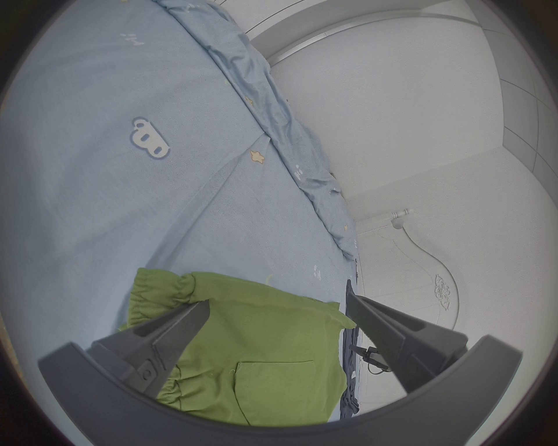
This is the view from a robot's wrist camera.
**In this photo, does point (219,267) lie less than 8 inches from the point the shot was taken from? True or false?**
True.

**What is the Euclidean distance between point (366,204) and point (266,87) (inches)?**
58.2 inches.

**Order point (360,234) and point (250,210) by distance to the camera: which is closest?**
Point (250,210).

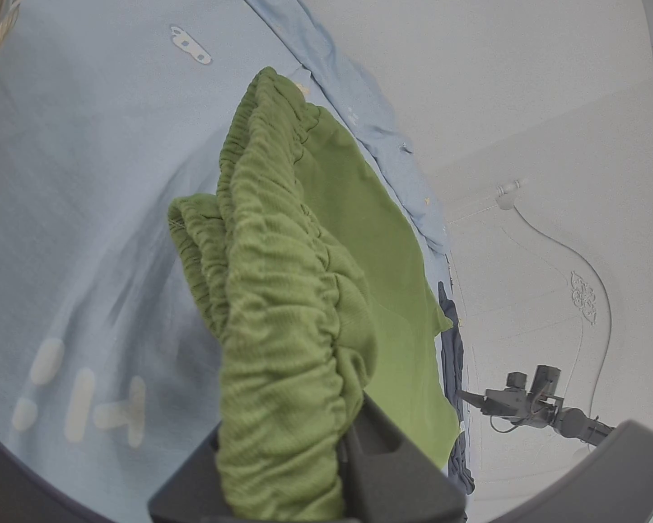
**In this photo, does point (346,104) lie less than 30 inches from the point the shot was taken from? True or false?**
True.

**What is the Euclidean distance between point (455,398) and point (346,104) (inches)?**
28.9 inches.

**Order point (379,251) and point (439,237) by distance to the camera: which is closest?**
Point (379,251).

